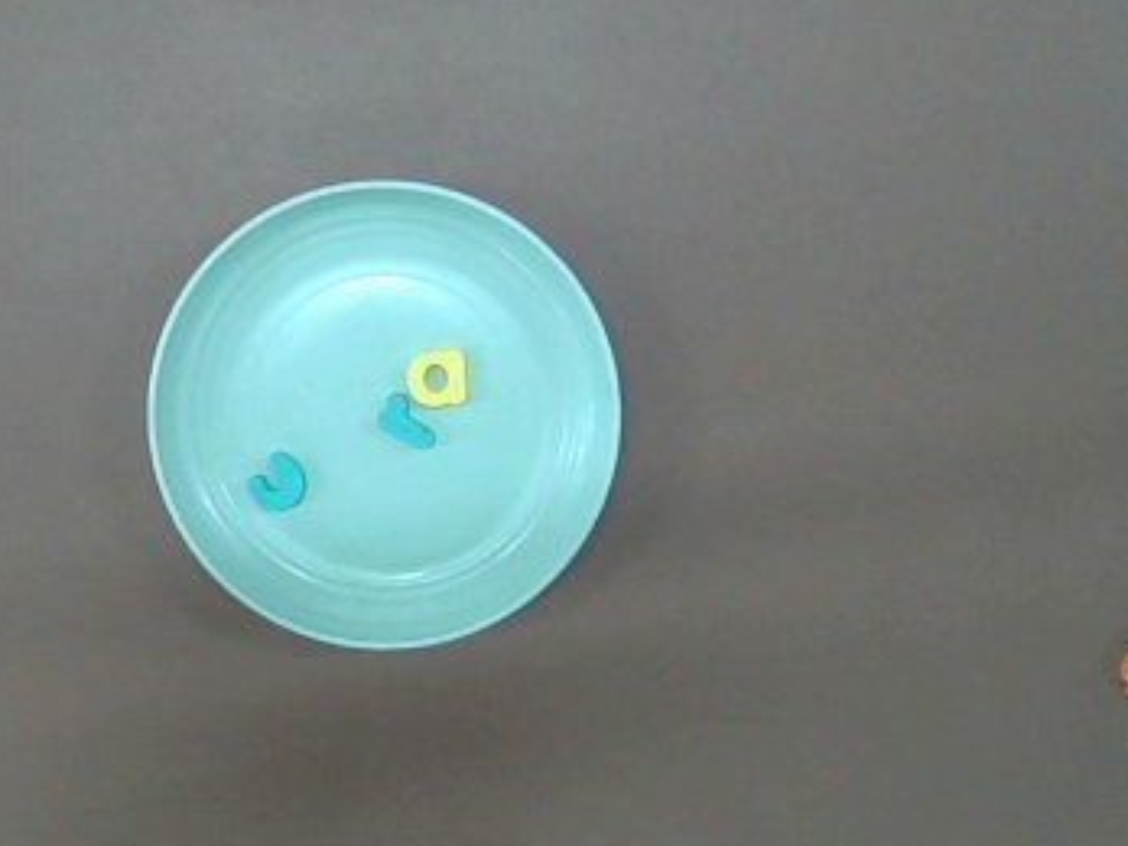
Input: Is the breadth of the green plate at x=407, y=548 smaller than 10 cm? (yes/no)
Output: no
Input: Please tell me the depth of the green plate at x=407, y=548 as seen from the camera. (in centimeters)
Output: 55.3
